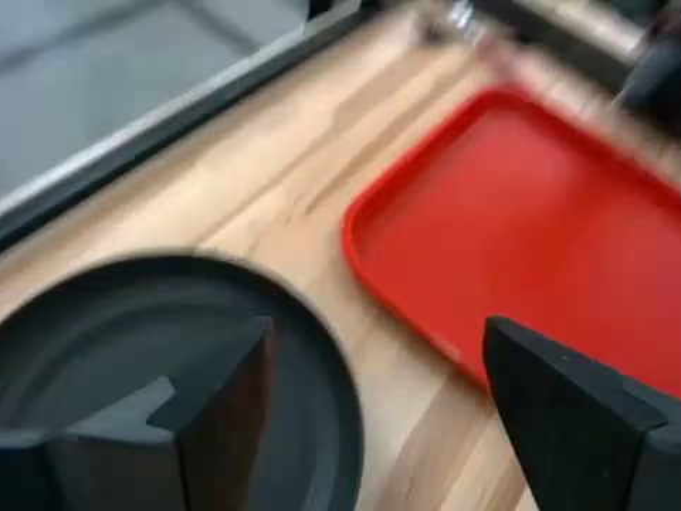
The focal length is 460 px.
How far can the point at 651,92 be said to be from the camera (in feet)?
1.857

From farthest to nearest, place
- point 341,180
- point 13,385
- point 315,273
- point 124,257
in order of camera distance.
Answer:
point 341,180 → point 315,273 → point 124,257 → point 13,385

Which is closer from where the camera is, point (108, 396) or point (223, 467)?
point (223, 467)

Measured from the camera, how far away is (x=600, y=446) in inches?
2.62

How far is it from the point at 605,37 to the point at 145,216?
63.7 cm

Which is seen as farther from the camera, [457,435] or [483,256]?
[483,256]

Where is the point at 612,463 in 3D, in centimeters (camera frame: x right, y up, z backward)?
(3.9, -3.0, -6.4)

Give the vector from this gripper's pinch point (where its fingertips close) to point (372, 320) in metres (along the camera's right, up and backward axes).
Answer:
(0.015, -0.032, -0.263)

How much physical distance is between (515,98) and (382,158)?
19.3 centimetres

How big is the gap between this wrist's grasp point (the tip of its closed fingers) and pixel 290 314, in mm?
233

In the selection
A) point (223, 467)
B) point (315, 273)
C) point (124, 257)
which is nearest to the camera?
point (223, 467)

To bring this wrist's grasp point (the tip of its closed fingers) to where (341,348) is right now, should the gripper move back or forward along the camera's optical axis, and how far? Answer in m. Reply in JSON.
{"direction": "forward", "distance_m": 0.215}

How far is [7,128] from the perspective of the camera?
1410 millimetres

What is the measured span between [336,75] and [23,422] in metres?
0.427

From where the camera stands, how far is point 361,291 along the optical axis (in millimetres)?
384

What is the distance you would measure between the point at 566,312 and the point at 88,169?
1.413 feet

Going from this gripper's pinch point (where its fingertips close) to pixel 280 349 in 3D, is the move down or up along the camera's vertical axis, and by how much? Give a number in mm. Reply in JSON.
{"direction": "down", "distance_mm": 48}

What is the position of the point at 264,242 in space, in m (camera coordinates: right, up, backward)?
(-0.064, 0.011, -0.392)

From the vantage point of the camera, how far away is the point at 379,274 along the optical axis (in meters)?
0.390

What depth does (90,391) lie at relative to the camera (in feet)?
0.997

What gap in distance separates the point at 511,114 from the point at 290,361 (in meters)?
0.391

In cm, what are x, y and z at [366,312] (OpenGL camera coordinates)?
(2.1, -4.7, -37.5)

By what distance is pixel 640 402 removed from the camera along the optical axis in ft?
0.215

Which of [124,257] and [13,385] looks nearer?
[13,385]

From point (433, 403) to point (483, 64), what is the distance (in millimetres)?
429

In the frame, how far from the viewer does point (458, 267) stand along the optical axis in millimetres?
410

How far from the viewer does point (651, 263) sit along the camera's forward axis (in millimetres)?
453
